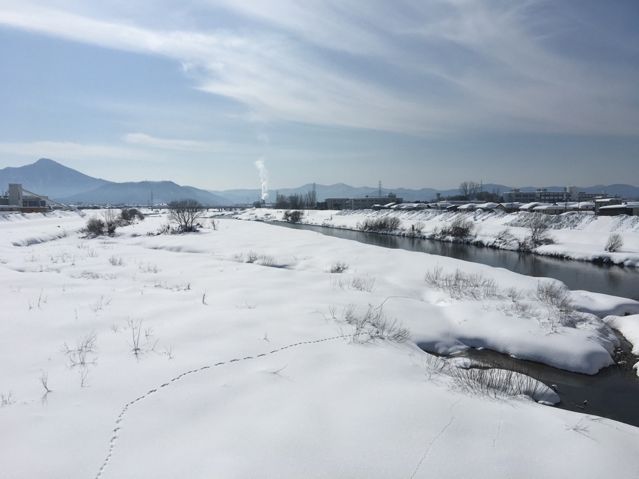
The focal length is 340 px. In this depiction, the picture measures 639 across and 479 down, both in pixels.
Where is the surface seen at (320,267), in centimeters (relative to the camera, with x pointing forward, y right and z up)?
(1738, 5, -144)

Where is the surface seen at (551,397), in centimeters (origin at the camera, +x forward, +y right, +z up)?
(628, 425, -290)

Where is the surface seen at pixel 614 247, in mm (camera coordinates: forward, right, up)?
(25125, 21630, -617)

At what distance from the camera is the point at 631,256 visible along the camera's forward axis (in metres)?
23.1

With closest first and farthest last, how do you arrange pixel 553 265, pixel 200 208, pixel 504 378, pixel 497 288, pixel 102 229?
pixel 504 378, pixel 497 288, pixel 553 265, pixel 102 229, pixel 200 208

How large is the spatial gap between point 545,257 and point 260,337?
27.3m

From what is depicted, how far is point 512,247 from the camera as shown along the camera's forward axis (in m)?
30.6

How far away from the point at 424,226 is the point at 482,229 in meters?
7.41

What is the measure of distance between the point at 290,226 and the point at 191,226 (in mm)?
25962

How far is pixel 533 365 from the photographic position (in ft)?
26.2

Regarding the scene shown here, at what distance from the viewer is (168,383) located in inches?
196

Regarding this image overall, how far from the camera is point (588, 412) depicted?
20.4ft

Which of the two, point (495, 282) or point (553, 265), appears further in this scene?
point (553, 265)

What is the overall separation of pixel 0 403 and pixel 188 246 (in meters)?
20.3

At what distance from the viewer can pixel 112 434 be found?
3.87 m

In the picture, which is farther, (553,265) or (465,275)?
(553,265)

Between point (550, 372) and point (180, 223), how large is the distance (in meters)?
35.8

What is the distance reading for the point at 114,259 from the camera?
52.3 feet

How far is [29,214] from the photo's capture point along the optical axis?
4928cm

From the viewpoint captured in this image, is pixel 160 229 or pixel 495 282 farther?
pixel 160 229

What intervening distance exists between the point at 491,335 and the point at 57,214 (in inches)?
2709

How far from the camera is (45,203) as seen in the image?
73438 mm

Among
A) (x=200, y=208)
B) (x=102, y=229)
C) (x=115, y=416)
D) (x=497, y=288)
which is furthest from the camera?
(x=200, y=208)
